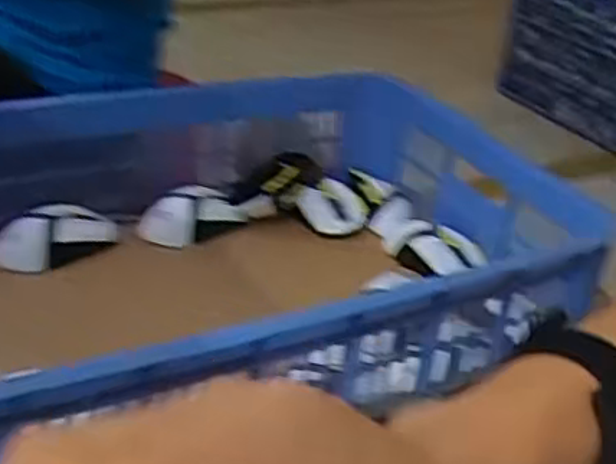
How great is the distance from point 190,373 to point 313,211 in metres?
0.418

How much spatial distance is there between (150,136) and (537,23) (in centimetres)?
191.1

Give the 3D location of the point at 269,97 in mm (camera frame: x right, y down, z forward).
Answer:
(-41, -148, 967)

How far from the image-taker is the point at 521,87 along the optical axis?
8.625 ft

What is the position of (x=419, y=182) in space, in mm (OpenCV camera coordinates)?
(126, -56, 968)

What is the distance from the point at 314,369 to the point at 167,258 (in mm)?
257

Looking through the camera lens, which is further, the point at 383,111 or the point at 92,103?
the point at 383,111

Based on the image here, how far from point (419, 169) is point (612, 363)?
0.710 metres

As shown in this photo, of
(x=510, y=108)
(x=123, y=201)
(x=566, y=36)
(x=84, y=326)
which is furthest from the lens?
(x=510, y=108)

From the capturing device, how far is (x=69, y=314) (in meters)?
0.831

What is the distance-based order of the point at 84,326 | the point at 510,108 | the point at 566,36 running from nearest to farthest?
the point at 84,326 < the point at 566,36 < the point at 510,108

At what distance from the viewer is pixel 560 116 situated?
8.374 ft

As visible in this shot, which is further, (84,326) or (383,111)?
(383,111)

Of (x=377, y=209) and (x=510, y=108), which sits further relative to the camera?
(x=510, y=108)

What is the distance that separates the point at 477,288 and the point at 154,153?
0.435 meters

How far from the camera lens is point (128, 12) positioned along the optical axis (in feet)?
3.091

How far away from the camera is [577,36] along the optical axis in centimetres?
240.9

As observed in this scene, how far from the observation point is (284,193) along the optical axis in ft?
3.081

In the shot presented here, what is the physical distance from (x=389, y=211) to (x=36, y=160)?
0.376 meters

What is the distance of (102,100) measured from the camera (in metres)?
0.888

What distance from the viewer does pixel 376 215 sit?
96.6 cm

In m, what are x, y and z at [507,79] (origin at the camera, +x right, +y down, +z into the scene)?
(0.623, -0.472, 2.677)

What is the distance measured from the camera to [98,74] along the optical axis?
37.54 inches
